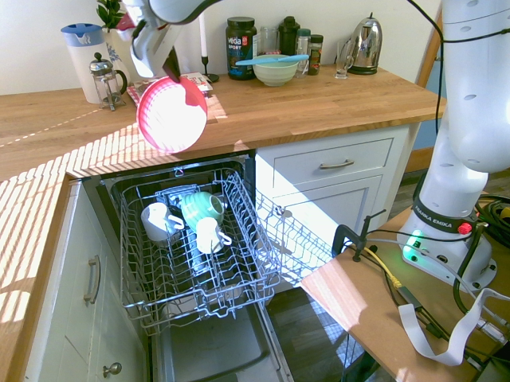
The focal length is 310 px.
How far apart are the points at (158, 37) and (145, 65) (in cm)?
7.7
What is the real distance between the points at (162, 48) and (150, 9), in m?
0.184
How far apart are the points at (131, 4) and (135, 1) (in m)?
0.011
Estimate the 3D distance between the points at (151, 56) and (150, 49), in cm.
1.4
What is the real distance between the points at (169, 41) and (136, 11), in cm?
11.5
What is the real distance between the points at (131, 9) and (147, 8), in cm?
11.1
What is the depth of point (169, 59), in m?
0.718
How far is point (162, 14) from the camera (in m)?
0.493
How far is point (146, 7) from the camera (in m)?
0.494
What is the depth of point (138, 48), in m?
0.602
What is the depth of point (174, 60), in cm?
74.0
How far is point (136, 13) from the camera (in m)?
0.582
